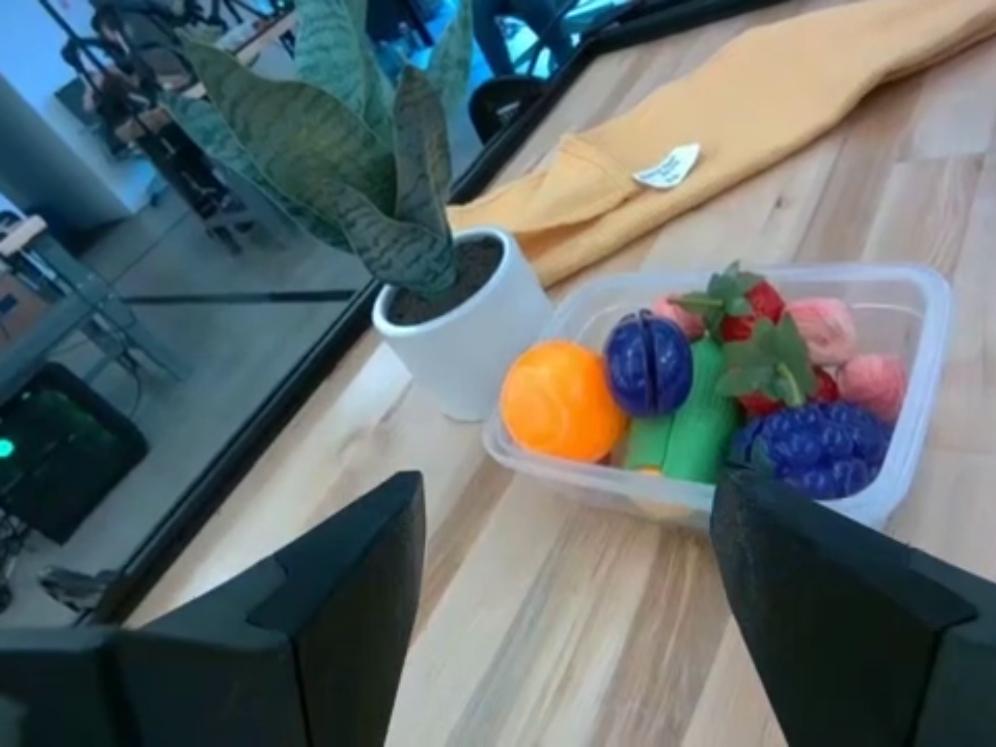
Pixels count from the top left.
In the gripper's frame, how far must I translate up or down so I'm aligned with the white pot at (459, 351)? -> down by 55 mm
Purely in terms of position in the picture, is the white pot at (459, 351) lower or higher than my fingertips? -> higher
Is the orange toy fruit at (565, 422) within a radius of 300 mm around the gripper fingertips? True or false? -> true
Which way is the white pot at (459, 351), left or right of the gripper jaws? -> left
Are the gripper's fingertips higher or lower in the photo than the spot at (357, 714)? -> higher
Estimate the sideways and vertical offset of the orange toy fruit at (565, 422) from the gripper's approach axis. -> right by 16 mm, then down by 55 mm
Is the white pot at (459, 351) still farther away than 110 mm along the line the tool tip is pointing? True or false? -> true
